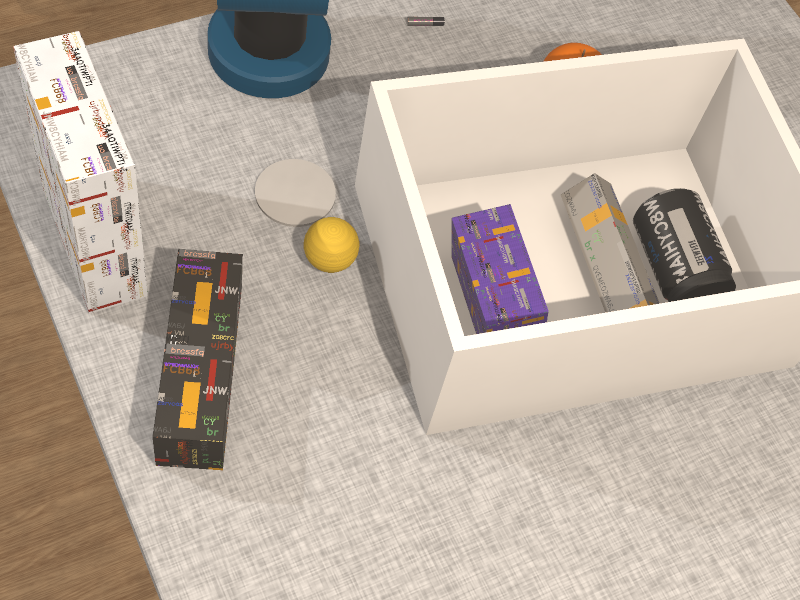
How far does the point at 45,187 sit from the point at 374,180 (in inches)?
13.03

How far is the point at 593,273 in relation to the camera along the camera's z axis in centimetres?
128.5

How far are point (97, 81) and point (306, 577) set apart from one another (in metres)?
0.478

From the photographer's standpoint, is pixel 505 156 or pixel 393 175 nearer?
pixel 393 175

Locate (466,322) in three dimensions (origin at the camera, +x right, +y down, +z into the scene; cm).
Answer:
(6.8, 2.3, 126.7)

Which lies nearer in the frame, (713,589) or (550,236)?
(713,589)

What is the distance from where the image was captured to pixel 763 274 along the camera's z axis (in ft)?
4.258

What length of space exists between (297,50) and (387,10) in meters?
0.155

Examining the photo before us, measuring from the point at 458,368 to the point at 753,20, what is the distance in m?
0.727

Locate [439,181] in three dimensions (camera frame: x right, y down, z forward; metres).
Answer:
(0.043, -0.129, 1.352)

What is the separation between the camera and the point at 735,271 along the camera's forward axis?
1341 millimetres

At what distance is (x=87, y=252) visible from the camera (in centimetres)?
113.3

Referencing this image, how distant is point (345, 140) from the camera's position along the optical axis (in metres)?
1.371

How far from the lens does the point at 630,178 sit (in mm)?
1389

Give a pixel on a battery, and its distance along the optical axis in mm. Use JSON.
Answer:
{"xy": [425, 21], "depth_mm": 1465}

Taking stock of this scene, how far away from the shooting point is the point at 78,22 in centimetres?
262.1

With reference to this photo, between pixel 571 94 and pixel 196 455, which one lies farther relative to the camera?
pixel 571 94

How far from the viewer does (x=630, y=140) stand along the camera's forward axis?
54.24 inches

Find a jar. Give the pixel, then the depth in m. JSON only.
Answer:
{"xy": [682, 246], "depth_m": 1.262}
